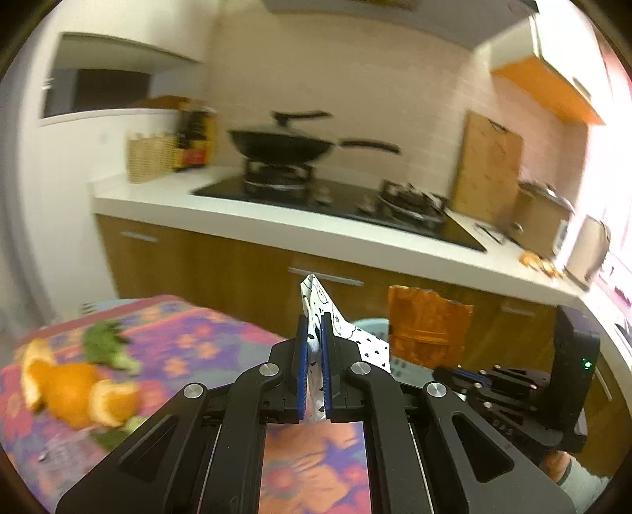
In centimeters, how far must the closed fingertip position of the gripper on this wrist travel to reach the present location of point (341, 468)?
18.2

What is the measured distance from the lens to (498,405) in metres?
0.126

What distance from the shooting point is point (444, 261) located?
0.412 metres

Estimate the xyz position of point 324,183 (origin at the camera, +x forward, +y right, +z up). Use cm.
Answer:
(78.9, 2.7, 26.5)

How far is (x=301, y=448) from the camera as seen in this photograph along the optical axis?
0.196 meters

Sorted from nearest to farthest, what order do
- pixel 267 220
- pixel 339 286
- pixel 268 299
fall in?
pixel 267 220
pixel 339 286
pixel 268 299

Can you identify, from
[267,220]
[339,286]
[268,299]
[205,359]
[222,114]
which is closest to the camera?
[205,359]

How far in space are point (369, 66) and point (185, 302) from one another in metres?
0.999

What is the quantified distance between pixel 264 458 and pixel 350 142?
70.8 cm

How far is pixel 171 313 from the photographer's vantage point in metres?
0.324

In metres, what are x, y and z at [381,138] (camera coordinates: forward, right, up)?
(0.843, 0.256, 0.486)

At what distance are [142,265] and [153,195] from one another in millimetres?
198

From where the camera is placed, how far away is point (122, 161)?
21.53 inches

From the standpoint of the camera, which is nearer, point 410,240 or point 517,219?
point 410,240

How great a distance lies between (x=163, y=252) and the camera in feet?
1.686

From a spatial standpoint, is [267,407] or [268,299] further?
[268,299]

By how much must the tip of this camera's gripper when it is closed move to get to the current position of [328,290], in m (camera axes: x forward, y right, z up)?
(0.369, 0.025, -0.025)

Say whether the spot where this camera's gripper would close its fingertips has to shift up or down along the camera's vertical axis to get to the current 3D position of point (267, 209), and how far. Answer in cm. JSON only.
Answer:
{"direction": "up", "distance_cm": 14.0}

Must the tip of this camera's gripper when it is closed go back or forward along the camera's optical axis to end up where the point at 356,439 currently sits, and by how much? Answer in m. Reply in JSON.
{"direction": "forward", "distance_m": 0.083}

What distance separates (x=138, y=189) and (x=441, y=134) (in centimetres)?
109.3

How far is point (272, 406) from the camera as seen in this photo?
0.066m

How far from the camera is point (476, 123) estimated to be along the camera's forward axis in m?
0.707

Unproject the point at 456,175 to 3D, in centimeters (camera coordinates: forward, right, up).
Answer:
(83.9, 58.2, 35.6)

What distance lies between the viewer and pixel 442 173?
2.832 ft

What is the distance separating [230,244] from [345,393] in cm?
45.2

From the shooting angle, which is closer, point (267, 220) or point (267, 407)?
point (267, 407)

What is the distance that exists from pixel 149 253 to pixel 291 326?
1.363 ft
